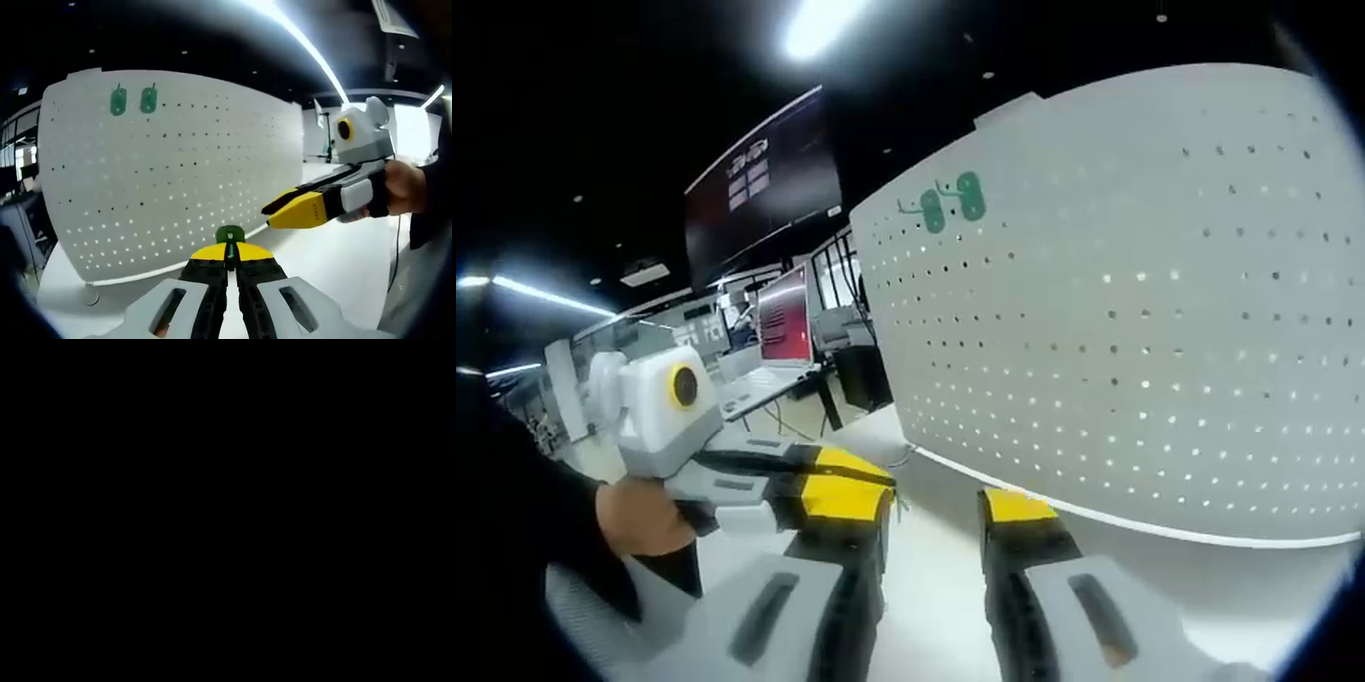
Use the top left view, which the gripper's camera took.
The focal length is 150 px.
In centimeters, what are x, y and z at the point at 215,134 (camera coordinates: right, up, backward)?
(-2.6, 7.2, -27.5)

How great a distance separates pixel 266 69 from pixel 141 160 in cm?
336.1

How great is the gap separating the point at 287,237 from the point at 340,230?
165mm

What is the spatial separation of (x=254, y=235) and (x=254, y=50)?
2.871 metres

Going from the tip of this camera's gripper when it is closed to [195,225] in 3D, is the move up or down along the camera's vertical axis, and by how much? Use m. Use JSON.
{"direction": "down", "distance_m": 0.051}

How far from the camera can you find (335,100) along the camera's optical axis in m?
3.768

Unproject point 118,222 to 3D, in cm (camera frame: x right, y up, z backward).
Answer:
(-17.7, -8.0, -18.2)

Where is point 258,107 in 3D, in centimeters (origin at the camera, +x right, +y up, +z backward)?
(7.3, 16.1, -33.9)

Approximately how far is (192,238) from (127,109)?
0.843ft

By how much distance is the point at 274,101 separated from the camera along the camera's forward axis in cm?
37.5

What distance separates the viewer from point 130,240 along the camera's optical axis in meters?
0.194

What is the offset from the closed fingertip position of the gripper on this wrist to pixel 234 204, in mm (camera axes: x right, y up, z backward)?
(15, -21, -202)

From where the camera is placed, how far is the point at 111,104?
156 mm

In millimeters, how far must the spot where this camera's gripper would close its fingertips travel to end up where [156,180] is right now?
152

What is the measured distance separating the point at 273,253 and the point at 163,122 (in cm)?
33.9

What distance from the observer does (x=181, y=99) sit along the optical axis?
0.226 meters

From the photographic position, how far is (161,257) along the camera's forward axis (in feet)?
0.758

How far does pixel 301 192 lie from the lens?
15.6 cm

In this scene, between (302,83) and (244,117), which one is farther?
(302,83)

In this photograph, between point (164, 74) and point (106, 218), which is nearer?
point (106, 218)

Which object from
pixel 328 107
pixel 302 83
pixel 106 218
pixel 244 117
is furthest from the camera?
pixel 328 107

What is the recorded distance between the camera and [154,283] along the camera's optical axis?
198 mm

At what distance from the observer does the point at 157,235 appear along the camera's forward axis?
0.225 m

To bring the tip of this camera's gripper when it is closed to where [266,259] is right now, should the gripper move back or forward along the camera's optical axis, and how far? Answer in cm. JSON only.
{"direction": "back", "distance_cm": 4.9}

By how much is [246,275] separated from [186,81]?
11.12 inches

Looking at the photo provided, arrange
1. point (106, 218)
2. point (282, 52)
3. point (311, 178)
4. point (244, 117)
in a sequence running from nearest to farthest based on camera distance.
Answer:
point (106, 218) < point (244, 117) < point (311, 178) < point (282, 52)

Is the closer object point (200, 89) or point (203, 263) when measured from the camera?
point (203, 263)
